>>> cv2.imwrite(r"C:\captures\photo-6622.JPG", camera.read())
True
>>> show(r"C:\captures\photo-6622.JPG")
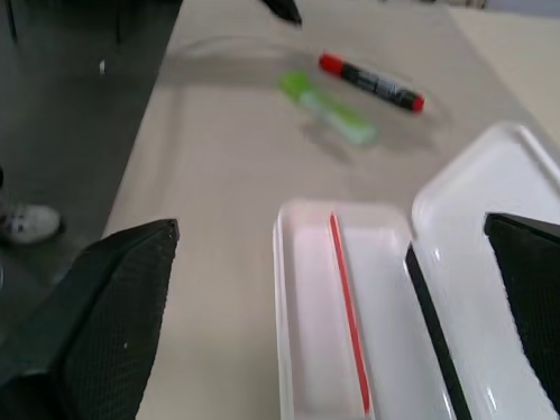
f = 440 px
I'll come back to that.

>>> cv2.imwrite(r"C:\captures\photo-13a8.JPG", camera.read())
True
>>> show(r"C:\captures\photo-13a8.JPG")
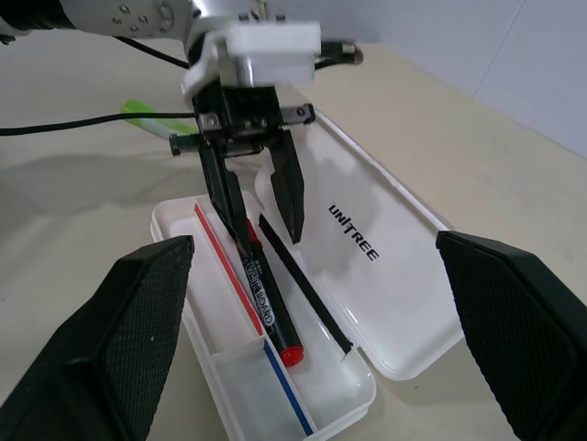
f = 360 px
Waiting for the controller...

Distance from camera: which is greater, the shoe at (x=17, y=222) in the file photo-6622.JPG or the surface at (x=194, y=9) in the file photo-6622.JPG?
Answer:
Probably the shoe at (x=17, y=222) in the file photo-6622.JPG.
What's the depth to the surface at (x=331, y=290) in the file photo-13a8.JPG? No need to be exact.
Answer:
About 27 cm from the camera.
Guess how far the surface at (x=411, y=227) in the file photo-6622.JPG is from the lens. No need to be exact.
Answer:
33 cm or so.
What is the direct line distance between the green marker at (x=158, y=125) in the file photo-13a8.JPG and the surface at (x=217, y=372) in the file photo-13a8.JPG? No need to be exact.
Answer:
That's roughly 28 cm.
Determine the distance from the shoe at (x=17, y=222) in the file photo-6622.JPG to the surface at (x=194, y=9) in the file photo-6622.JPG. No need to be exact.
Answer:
76 cm
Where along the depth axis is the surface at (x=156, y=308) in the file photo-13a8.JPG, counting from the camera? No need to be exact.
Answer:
Somewhere near 7 cm.
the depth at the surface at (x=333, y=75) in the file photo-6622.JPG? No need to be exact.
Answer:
Somewhere near 48 cm.
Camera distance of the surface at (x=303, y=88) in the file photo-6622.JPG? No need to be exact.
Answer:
About 43 cm from the camera.
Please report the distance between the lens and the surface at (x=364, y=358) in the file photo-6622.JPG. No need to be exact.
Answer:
Depth: 24 cm.
